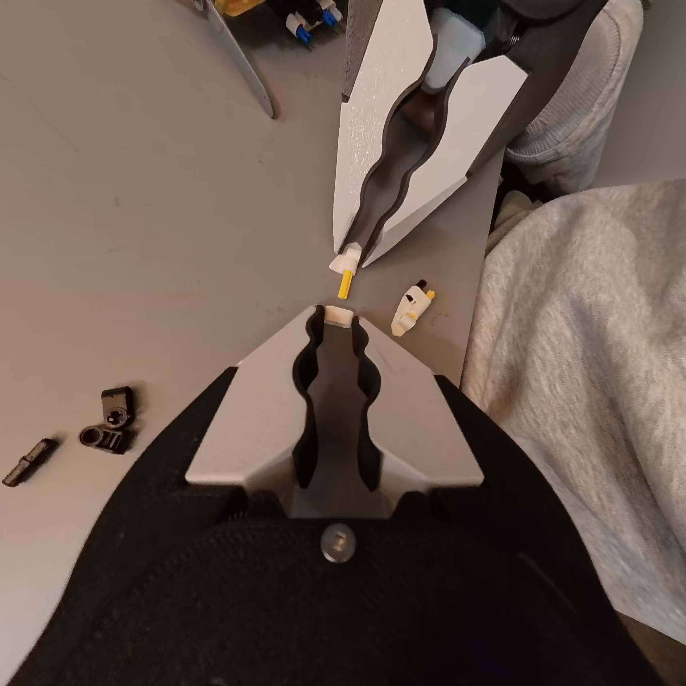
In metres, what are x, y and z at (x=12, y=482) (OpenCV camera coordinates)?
(-0.111, 0.047, 0.098)

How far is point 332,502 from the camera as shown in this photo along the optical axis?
0.134 m

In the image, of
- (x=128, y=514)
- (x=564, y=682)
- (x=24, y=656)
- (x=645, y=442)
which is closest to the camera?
(x=564, y=682)

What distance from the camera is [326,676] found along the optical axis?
37 millimetres

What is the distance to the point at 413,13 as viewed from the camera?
0.368 feet

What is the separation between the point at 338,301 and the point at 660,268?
17.1 cm

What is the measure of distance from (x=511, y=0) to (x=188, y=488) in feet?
0.619

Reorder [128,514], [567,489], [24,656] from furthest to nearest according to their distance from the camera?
[567,489] > [24,656] > [128,514]

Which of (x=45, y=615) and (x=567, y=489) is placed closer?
(x=45, y=615)

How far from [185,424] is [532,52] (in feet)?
0.603

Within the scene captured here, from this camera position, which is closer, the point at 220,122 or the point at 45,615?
the point at 45,615

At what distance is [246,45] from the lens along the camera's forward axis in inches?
6.89

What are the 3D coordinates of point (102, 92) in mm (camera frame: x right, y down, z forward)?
(-116, -121, 141)

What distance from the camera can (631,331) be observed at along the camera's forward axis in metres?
0.142

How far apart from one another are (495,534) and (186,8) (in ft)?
0.915

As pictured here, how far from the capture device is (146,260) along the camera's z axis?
0.432ft

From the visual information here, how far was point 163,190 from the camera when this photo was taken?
5.54 inches

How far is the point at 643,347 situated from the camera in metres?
0.138

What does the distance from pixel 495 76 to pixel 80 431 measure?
0.690 ft

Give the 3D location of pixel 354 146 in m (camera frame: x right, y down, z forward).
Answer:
(0.005, -0.088, 0.131)

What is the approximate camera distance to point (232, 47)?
14.9cm

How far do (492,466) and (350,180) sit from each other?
129 millimetres

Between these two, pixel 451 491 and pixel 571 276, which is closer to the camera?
pixel 451 491
